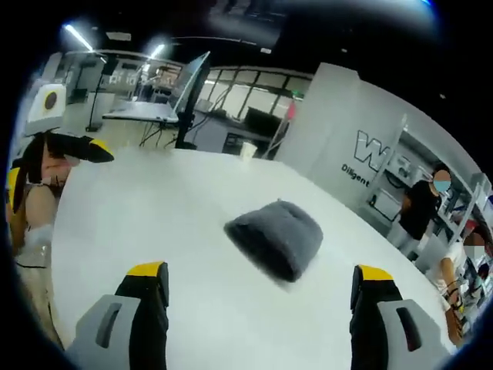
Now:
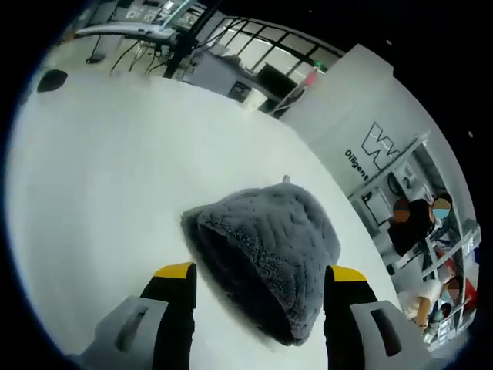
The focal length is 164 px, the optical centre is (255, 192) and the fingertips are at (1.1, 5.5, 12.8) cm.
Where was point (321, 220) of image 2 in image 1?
[302, 216]
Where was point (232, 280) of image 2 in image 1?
[256, 249]
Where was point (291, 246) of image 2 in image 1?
[284, 230]
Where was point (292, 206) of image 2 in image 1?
[281, 211]
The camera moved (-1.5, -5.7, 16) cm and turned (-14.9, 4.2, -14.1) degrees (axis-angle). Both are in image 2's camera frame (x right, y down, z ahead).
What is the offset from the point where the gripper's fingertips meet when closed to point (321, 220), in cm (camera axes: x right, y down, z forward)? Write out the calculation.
In image 1: (302, 216)
Lens distortion: small
Corrected for the turn = (302, 216) rotated by (14.9, -4.2, 14.1) degrees = (287, 182)
Disparity in y = 182 - 220 = -38 px
Pixels from centre = 182 - 192 = -10 px
Depth = (focal length · move down - pixels from centre · move ahead) / disparity = (164 · (-5.7) - (-10) · 16) / (-38) = (-934.8 - (-160)) / (-38) = -774.8 / (-38) = 20.4 cm
Right of the camera ≈ 8.9 cm
Down from the camera ≈ 3.8 cm
From the fingertips = (right, down, depth) - fingertips = (8.9, 3.8, 20.4) - (1.1, 5.5, 12.8) = (7.8, -1.7, 7.6) cm
Is that point where the fingertips would close? no
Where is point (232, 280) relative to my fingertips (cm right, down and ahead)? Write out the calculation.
In image 1: (256, 249)
Lens distortion: too large to triangulate
Depth by eye ≈ 13.8 cm
Right of the camera ≈ -2.2 cm
Down from the camera ≈ 8.4 cm
From the fingertips = (right, down, depth) - fingertips = (-2.2, 8.4, 13.8) - (1.1, 5.5, 12.8) = (-3.3, 2.9, 1.0) cm
Is that point where the fingertips would close? no
